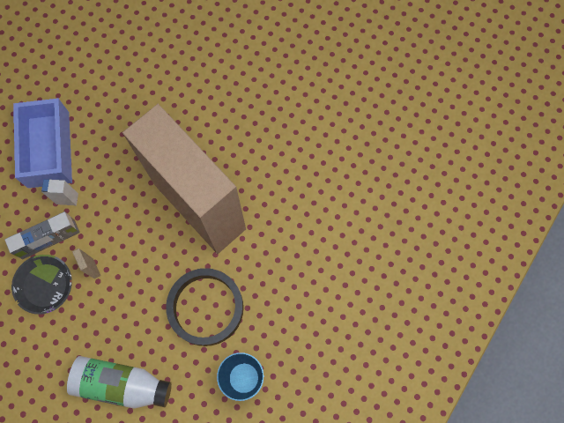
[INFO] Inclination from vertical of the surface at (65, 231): 2°
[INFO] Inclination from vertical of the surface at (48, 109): 0°
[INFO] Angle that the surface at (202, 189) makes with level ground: 0°
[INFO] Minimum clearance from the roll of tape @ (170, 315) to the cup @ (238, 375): 31 millimetres
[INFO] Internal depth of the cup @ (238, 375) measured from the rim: 69 millimetres
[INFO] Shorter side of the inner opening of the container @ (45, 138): 47 millimetres
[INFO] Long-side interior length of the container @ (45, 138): 90 millimetres
